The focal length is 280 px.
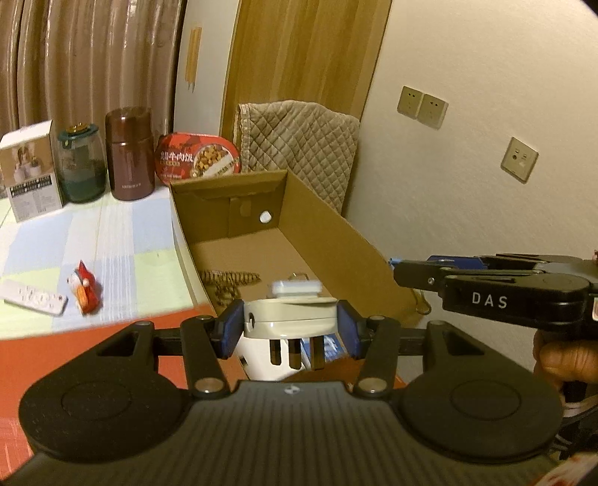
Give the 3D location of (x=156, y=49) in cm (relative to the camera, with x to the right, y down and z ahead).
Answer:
(-69.1, -95.7, 106.1)

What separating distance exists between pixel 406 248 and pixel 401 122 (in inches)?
16.19

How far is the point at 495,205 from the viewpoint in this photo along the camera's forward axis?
1.930 feet

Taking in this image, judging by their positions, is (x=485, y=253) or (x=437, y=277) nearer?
(x=437, y=277)

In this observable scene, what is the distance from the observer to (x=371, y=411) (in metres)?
0.05

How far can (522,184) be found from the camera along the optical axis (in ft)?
1.67

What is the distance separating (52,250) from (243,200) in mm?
388

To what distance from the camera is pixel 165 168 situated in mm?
594

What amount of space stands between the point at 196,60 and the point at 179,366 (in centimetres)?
97.0

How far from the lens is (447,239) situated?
74.0 centimetres

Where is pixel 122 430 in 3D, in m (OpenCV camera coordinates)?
(-0.035, 0.040, 0.039)

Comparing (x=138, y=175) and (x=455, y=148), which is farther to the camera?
(x=455, y=148)

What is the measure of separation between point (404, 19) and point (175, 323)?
102.2 centimetres

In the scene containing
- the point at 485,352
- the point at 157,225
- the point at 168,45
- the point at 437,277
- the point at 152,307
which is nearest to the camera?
the point at 485,352

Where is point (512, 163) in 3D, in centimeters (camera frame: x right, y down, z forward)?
(54.8, -18.5, 51.5)

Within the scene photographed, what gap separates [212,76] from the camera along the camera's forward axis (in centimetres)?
70.3

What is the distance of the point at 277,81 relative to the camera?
684 mm

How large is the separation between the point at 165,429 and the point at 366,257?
34.3 cm

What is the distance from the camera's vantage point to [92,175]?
49.1cm

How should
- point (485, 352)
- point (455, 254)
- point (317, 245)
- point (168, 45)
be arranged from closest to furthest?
1. point (485, 352)
2. point (317, 245)
3. point (455, 254)
4. point (168, 45)

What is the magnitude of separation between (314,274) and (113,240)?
37.7 cm

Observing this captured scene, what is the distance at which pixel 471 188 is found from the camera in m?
0.64

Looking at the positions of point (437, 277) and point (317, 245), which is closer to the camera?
point (437, 277)
